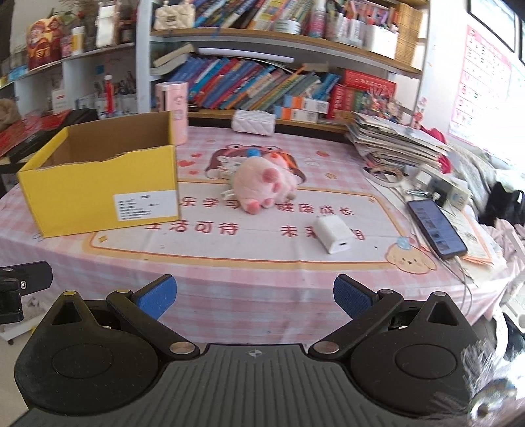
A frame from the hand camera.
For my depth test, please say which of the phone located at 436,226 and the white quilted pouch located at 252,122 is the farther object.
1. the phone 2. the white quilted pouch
2
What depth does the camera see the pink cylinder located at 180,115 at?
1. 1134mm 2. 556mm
2
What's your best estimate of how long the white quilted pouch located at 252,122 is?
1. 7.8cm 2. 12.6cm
2
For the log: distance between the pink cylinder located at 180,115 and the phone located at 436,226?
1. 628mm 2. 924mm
1
